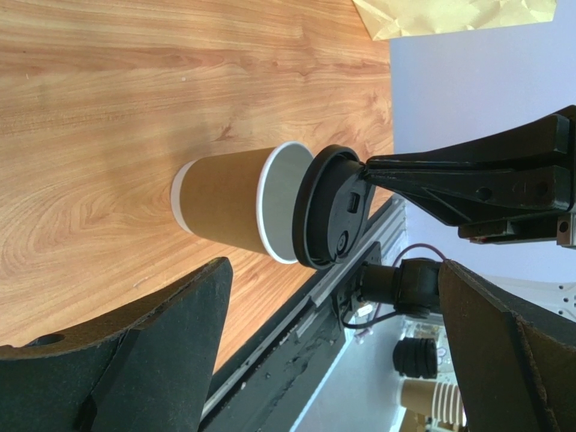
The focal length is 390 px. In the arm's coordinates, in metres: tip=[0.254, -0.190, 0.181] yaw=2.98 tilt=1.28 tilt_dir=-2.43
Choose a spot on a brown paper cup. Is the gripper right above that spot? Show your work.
Brown paper cup: pixel (236, 188)
Where the gripper would land: (62, 243)
Gap right in the picture ≈ 0.069 m
Gap up in the picture ≈ 0.035 m
Picture right, in the arm's axes = (cos(yaw), sin(yaw)) = (cos(2.98), sin(2.98)) = (-0.987, 0.161)
Picture up, in the arm's axes = (-sin(yaw), cos(yaw)) = (-0.161, -0.987)
Move = gap right × picture right + gap up × picture up = 0.069 × (-0.987, 0.161) + 0.035 × (-0.161, -0.987) = (-0.074, -0.023) m
Target = tip + move = (0.254, -0.190) + (-0.074, -0.023) = (0.180, -0.213) m
Distance to move = √((-0.074)² + (-0.023)²) = 0.077 m
Lined up (within 0.02 m)? 0.077 ≥ 0.02, so no
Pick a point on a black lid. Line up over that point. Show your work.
Black lid: pixel (335, 195)
Where the gripper would land: (62, 243)
Gap right in the picture ≈ 0.085 m
Gap up in the picture ≈ 0.029 m
Picture right, in the arm's axes = (cos(yaw), sin(yaw)) = (cos(2.98), sin(2.98)) = (-0.987, 0.161)
Picture up, in the arm's axes = (-sin(yaw), cos(yaw)) = (-0.161, -0.987)
Move = gap right × picture right + gap up × picture up = 0.085 × (-0.987, 0.161) + 0.029 × (-0.161, -0.987) = (-0.089, -0.015) m
Target = tip + move = (0.254, -0.190) + (-0.089, -0.015) = (0.165, -0.205) m
Distance to move = √((-0.089)² + (-0.015)²) = 0.090 m
Already lined up (within 0.02 m)? 0.090 ≥ 0.02, so no
